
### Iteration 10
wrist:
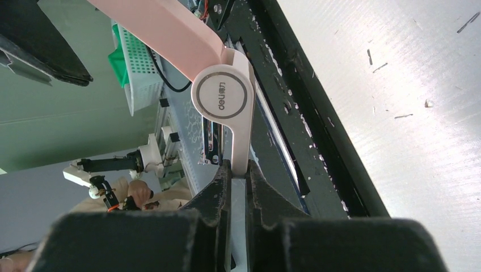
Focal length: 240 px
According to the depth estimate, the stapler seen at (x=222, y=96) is 4.0in from the camera.

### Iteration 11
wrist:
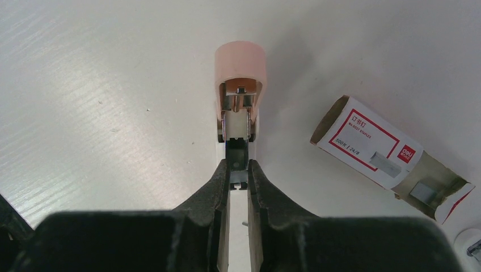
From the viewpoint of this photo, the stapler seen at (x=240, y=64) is 4.0in away.
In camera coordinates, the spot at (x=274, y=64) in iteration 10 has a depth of 11.5in.
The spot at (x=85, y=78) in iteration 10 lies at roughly 3.7in from the camera.
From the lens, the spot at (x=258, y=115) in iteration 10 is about 13.6in away.
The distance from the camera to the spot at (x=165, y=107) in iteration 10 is 31.1in.
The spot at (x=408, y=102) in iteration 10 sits 6.9in from the camera.
